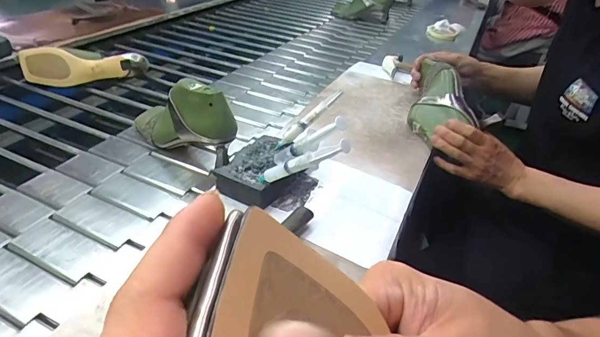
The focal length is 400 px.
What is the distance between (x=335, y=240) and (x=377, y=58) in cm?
70.6

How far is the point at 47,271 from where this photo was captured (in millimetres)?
492

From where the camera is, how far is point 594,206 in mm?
606

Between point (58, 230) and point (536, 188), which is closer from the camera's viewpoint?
point (58, 230)

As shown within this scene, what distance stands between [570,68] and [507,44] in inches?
59.56

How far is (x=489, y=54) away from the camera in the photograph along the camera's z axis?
2.15 metres

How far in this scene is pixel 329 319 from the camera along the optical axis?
0.15 meters

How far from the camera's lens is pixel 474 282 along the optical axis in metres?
0.81

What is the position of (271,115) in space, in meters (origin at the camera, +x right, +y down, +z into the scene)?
(-0.063, -0.118, 0.892)

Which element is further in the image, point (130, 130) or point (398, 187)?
point (130, 130)

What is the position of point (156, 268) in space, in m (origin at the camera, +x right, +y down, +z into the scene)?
(-0.040, 0.028, 0.115)

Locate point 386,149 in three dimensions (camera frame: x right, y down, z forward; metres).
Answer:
(0.146, -0.032, 0.678)

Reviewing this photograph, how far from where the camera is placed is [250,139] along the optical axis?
30.65 inches

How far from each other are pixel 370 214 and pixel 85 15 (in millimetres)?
1064

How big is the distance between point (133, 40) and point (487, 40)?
1707 mm

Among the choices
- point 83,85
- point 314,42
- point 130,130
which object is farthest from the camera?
point 314,42

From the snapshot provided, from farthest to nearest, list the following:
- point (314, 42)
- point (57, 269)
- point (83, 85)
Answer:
1. point (314, 42)
2. point (83, 85)
3. point (57, 269)

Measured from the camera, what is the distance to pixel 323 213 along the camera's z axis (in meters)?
0.53

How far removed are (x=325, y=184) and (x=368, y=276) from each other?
1.264 ft

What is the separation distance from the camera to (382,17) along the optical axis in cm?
165.3

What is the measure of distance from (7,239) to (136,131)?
296 mm

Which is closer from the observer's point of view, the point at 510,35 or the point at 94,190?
the point at 94,190

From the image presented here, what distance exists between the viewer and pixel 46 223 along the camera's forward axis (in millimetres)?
561
